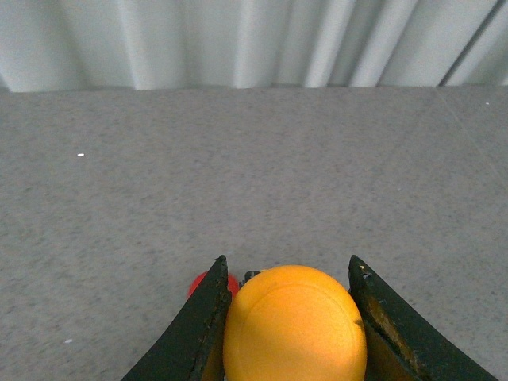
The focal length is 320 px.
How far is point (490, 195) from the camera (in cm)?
41.4
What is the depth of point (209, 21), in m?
0.408
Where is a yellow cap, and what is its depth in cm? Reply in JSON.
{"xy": [295, 325], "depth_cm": 7.6}
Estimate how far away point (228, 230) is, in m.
0.339
